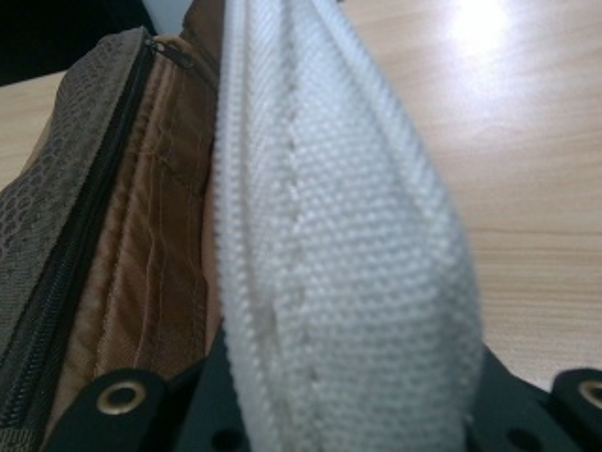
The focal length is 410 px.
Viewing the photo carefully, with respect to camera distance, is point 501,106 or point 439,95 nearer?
point 501,106

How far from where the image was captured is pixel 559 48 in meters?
0.237

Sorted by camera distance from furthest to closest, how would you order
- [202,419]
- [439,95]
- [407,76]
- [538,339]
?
[407,76] → [439,95] → [538,339] → [202,419]

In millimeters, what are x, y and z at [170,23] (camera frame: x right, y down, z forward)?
(-571, -884, 1750)

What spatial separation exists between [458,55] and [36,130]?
37.9cm

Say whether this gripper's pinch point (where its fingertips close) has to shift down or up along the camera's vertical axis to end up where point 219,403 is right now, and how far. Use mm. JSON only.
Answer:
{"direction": "down", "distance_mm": 17}

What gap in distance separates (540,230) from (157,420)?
0.163 metres

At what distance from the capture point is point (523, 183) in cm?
18.3

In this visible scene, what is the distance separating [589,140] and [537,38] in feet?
0.315

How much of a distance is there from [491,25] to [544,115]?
0.336ft

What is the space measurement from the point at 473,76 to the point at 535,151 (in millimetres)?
74

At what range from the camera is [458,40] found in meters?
0.273

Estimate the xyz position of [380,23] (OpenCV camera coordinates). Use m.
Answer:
(0.062, -0.159, 0.323)

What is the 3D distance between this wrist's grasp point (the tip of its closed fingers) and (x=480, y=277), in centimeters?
8.1

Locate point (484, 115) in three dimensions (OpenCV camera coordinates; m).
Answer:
(0.096, -0.058, 0.218)

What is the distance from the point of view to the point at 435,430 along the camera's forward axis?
4.9cm

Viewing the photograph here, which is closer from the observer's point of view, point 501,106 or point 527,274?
point 527,274

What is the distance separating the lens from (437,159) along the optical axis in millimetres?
207

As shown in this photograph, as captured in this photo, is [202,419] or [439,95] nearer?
[202,419]

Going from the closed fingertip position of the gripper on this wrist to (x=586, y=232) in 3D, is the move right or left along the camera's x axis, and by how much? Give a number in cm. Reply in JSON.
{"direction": "right", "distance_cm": 10.5}

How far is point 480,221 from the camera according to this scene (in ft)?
0.577

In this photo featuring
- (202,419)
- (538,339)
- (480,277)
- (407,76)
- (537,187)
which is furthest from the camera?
(407,76)

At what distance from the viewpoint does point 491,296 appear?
6.04 inches

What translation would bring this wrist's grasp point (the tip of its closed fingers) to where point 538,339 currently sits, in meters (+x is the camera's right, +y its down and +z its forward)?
(0.076, 0.031, 0.026)

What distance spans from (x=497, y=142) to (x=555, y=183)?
3.6cm

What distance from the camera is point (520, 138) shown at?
20.1 cm

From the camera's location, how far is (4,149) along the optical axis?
0.379 m
